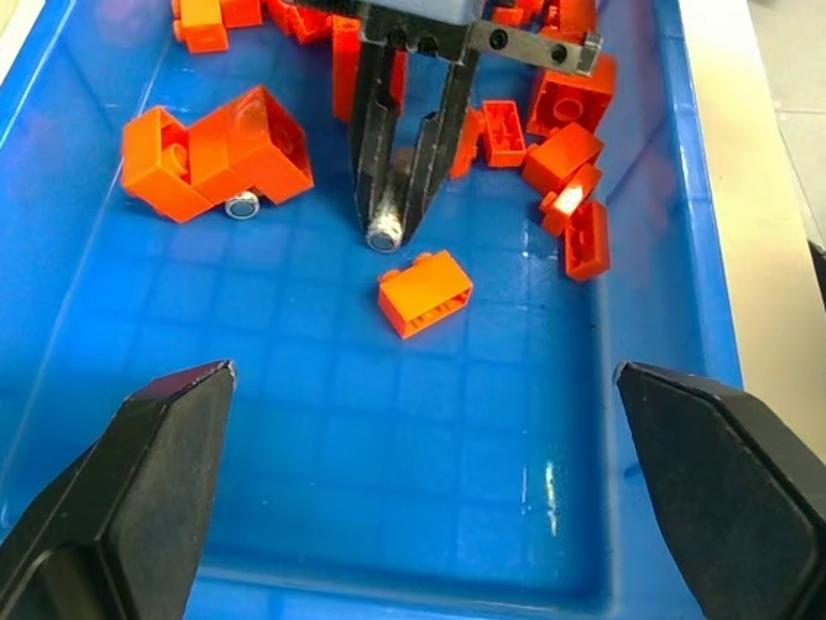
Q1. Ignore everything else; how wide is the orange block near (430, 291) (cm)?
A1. ~2.3 centimeters

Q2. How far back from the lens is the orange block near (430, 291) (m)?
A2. ~0.206 meters

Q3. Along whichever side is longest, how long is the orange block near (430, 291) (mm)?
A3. ~32 millimeters

